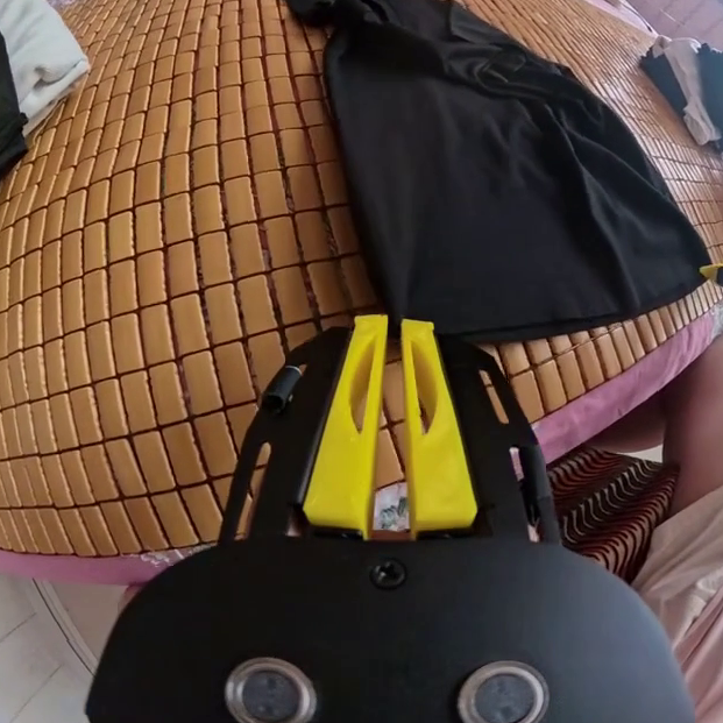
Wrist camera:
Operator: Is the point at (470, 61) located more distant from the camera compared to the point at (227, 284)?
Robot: Yes
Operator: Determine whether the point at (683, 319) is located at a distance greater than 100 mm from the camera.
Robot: Yes
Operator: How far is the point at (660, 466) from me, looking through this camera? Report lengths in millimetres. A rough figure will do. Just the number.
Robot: 331
